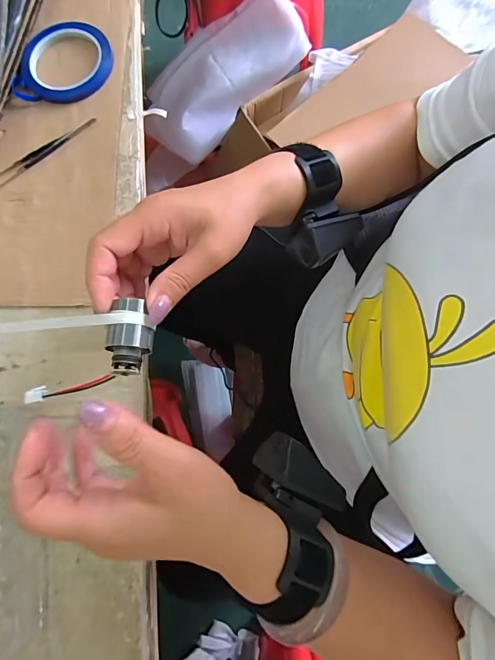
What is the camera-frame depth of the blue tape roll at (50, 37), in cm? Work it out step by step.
Opposite edges: (19, 63), (114, 62)
Actual size parallel to the image plane ≈ 10.5 cm
Size in pixels = √((114 - 19)² + (63 - 62)²) = 95 px
Focal length ≈ 390 px
Depth = focal length · actual size / size in pixels = 390 · 10.5 / 95 = 43.1 cm
